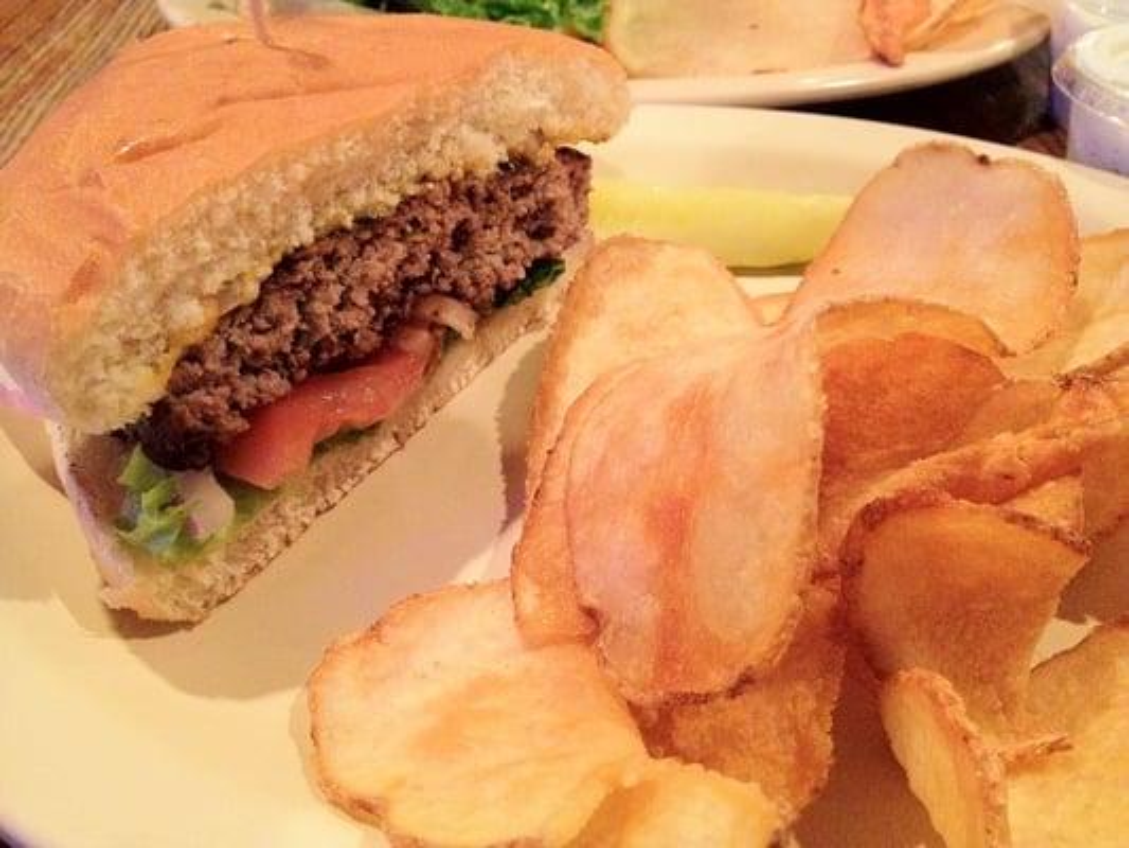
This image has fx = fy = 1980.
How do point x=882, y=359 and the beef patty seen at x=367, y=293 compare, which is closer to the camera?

point x=882, y=359

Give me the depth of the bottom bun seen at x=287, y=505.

35.8 centimetres or so.

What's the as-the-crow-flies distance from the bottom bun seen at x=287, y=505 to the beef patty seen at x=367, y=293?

The distance is about 4.1 centimetres.

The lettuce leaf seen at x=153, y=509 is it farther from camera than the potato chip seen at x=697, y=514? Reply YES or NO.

YES

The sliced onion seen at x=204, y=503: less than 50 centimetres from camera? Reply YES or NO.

YES

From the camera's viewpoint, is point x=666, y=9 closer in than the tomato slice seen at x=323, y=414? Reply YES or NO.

NO

